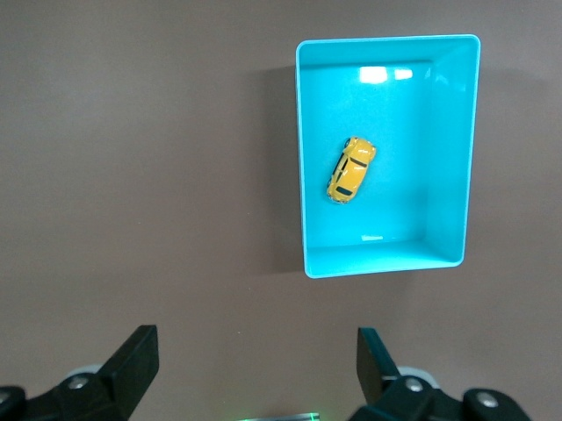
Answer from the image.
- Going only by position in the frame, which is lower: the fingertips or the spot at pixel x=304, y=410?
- The spot at pixel x=304, y=410
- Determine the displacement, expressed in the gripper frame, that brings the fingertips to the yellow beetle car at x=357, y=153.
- 5.2 in right / 4.2 in up / 14.9 in forward
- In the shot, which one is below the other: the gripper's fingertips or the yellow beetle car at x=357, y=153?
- The gripper's fingertips
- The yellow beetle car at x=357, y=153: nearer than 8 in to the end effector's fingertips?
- No
